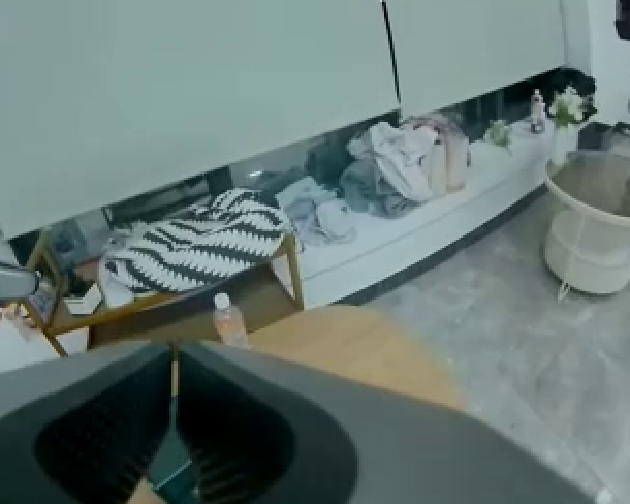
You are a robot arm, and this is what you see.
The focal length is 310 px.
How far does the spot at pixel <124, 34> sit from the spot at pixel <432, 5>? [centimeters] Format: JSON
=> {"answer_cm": 132.2}
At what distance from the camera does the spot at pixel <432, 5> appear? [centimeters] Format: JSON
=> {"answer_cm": 122.6}
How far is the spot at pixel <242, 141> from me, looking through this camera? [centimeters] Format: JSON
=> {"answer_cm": 108.7}
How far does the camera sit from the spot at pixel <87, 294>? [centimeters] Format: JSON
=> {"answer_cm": 61.3}
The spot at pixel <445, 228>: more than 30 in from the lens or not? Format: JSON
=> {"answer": true}
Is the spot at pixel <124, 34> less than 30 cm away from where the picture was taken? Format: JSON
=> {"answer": false}
